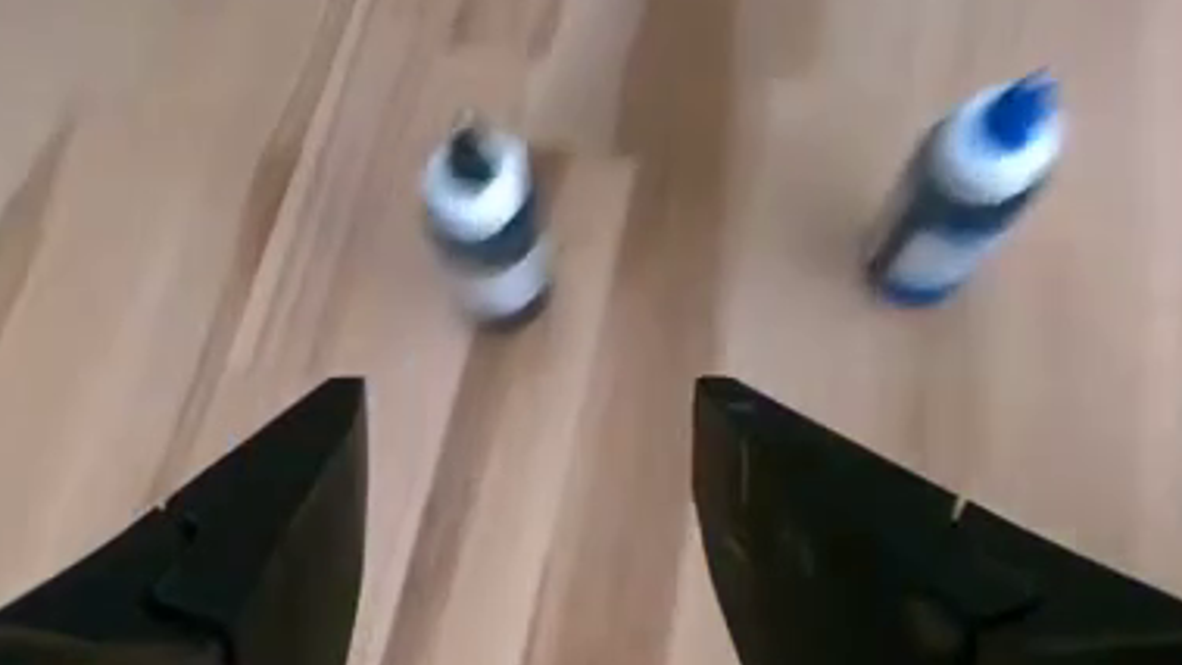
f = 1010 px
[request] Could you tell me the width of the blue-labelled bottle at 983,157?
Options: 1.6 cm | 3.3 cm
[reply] 3.3 cm
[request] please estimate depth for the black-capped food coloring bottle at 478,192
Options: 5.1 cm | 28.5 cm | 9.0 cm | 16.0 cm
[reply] 28.5 cm
